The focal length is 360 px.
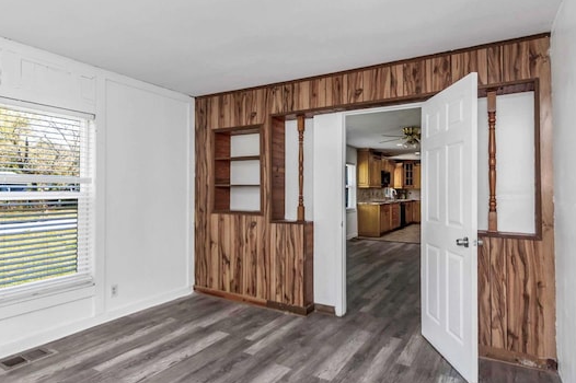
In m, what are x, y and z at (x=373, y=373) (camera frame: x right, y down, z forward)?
(0.61, 1.31, 2.67)

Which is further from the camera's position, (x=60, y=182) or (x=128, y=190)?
(x=128, y=190)

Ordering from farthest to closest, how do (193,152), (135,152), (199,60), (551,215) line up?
(193,152), (135,152), (199,60), (551,215)

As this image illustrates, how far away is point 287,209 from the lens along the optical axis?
431 cm

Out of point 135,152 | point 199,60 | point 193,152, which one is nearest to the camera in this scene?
point 199,60

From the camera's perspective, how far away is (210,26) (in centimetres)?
262

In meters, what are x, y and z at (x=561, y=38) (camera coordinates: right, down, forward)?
(1.75, -0.98, 2.38)

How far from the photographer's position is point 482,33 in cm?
274

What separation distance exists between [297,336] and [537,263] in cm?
201

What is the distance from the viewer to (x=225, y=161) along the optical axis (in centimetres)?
471

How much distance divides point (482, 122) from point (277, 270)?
8.11 feet

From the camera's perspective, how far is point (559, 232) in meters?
2.57

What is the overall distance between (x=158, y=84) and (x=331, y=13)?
7.97 ft

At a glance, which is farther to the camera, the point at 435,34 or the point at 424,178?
the point at 424,178

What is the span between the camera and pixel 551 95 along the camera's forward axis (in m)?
2.71

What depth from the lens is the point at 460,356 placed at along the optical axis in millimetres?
2657

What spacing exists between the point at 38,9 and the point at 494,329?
4028 mm

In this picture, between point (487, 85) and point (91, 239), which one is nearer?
point (487, 85)

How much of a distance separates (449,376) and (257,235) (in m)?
2.29

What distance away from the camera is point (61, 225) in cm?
326

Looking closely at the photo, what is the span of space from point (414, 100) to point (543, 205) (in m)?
1.33

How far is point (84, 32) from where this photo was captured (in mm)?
2680

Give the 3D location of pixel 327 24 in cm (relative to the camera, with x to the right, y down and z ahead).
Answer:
(29, -120, 261)
